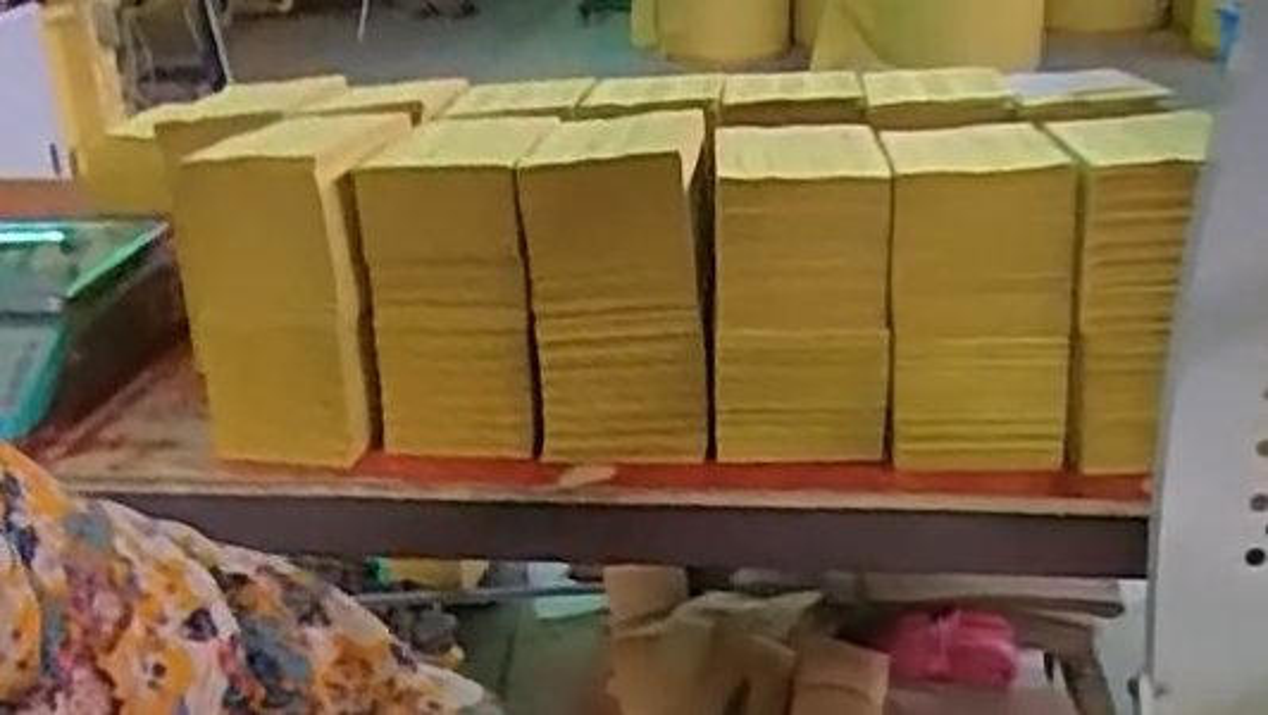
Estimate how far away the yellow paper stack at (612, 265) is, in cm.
101.4
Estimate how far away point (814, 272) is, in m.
0.93
